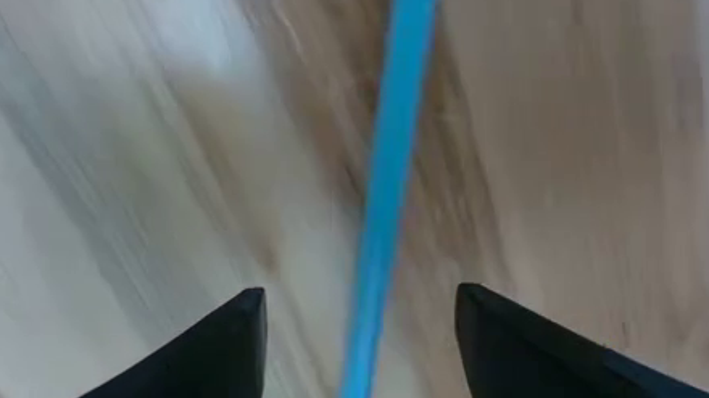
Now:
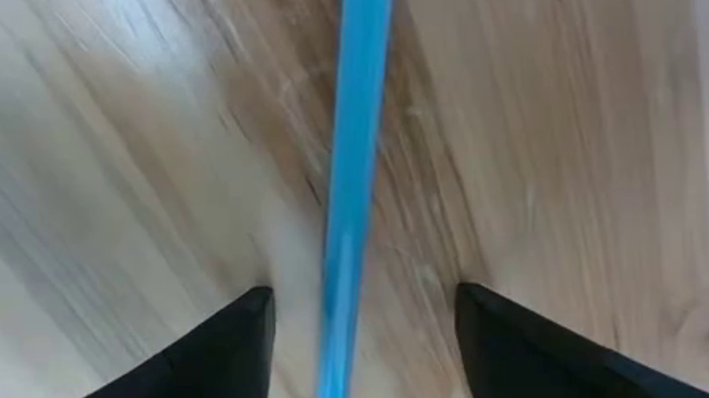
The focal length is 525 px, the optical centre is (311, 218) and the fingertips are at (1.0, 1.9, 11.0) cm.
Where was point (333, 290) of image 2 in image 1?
[365, 277]
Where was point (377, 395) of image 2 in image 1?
[399, 386]
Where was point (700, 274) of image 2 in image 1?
[705, 280]
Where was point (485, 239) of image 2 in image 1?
[505, 237]
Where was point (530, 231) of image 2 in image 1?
[547, 231]
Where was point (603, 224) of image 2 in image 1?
[614, 228]
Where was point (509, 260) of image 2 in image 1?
[526, 257]
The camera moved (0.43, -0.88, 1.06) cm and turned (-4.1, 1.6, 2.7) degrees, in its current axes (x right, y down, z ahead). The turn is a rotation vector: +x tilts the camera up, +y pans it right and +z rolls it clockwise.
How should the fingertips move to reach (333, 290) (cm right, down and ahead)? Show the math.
Match in image 1: (365, 277)
Lens distortion: small
Without the rotation = (365, 277) rotated by (4.1, -1.6, -2.7) degrees = (352, 237)
Parallax in y = 237 - 290 = -53 px
Pixels from centre = 237 - 218 = 19 px
Depth = (focal length × move down - pixels from centre × move ahead) / parallax = (525 × (-0.88) - 19 × 1.06) / (-53) = (-462 - 20.14) / (-53) = -482.14 / (-53) = 9.1 cm
Right of the camera = (x - centre x) × depth / focal length = (333 - 311) × 9.1 / 525 = 0.4 cm
Down from the camera = (y - centre y) × depth / focal length = (290 - 218) × 9.1 / 525 = 1.2 cm
Offset = (right, down, depth) - fingertips = (0.4, 1.2, 9.1) - (1.0, 1.9, 11.0) = (-0.6, -0.7, -1.9) cm
Would the fingertips close on that exact spot? maybe
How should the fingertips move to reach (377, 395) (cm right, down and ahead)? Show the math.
Match in image 1: (399, 386)
Lens distortion: small
Without the rotation = (399, 386) rotated by (4.1, -1.6, -2.7) degrees = (389, 341)
Parallax in y = 341 - 395 = -54 px
Pixels from centre = 341 - 218 = 123 px
Depth = (focal length × move down - pixels from centre × move ahead) / parallax = (525 × (-0.88) - 123 × 1.06) / (-54) = (-462 - 130.38) / (-54) = -592.38 / (-54) = 11.0 cm
Right of the camera = (x - centre x) × depth / focal length = (377 - 311) × 11.0 / 525 = 1.4 cm
Down from the camera = (y - centre y) × depth / focal length = (395 - 218) × 11.0 / 525 = 3.7 cm
Offset = (right, down, depth) - fingertips = (1.4, 3.7, 11.0) - (1.0, 1.9, 11.0) = (0.4, 1.8, 0.0) cm
Would the fingertips close on that exact spot? maybe
